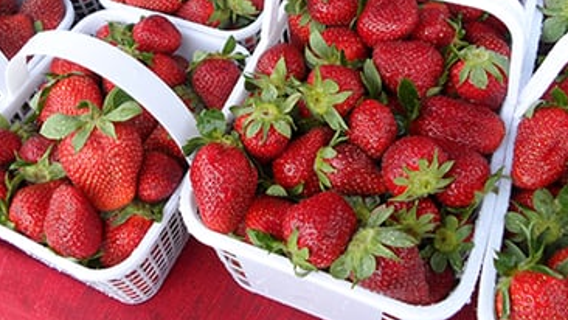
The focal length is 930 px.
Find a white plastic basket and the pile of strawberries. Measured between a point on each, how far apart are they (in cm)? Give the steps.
White plastic basket: pixel (320, 283), depth ≈ 45.3 cm
Pile of strawberries: pixel (362, 139), depth ≈ 48.1 cm
Offset across the image ≈ 7.3 cm
Depth offset = 48.1 - 45.3 = 2.8 cm
Distance = √(offset across the image² + depth offset²) = √(7.3² + 2.8²) = 7.8 cm
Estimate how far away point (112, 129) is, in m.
0.497
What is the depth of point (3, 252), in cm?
56.9
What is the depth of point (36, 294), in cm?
55.5
